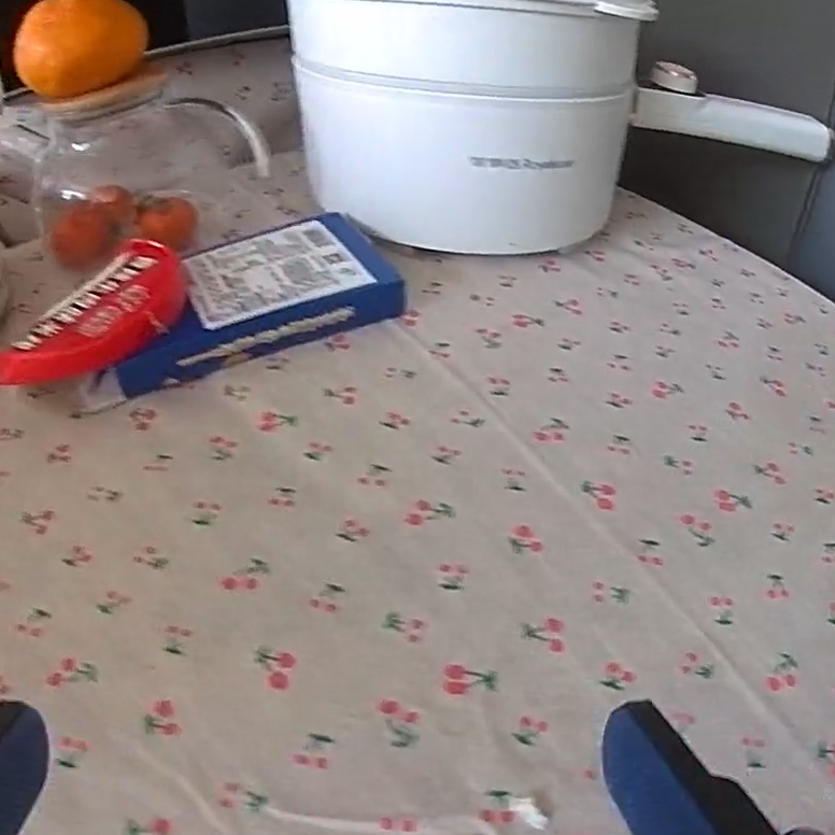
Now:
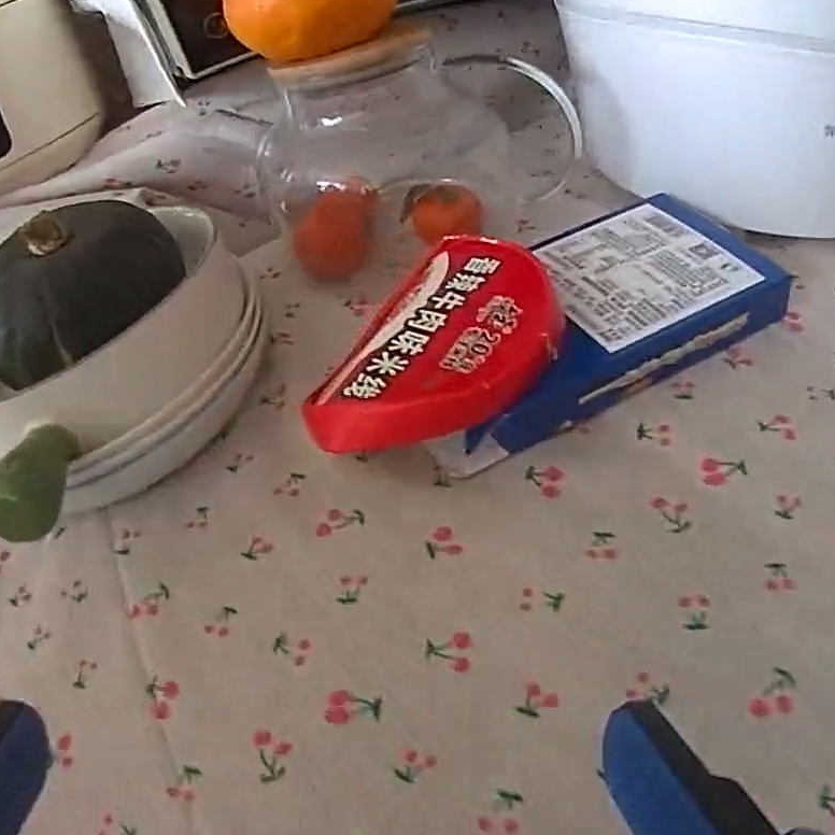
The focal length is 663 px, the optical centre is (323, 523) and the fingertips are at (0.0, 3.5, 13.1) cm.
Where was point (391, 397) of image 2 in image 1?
[41, 350]
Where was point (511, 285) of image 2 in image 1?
[152, 278]
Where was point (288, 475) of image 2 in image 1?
out of view
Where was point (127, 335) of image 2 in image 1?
out of view
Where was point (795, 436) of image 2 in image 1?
[354, 402]
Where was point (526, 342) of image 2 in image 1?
[138, 318]
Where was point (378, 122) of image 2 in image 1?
[114, 148]
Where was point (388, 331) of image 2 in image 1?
[60, 306]
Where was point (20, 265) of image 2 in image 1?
out of view
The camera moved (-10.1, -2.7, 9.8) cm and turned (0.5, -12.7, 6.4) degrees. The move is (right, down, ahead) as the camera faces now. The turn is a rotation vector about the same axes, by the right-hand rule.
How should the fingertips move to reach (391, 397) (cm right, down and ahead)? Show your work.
Same point in image 1: (41, 350)
Lens distortion: too large to triangulate
Depth by eye ≈ 21.5 cm
Right of the camera = (x - centre x) * depth / focal length = (391 - 323) * 21.5 / 663 = 2.2 cm
Down from the camera = (y - centre y) * depth / focal length = (397 - 523) * 21.5 / 663 = -4.1 cm
From the fingertips = (right, down, depth) - fingertips = (2.2, -4.1, 21.5) - (0.0, 3.5, 13.1) = (2.2, -7.6, 8.4) cm
Between the fingers? no
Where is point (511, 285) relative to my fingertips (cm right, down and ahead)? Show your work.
Same point in image 1: (152, 278)
Lens distortion: too large to triangulate
Depth by eye ≈ 23.2 cm
Right of the camera ≈ 7.1 cm
Down from the camera ≈ -9.0 cm
From the fingertips = (right, down, depth) - fingertips = (7.1, -9.0, 23.2) - (0.0, 3.5, 13.1) = (7.1, -12.5, 10.1) cm
Between the fingers? no
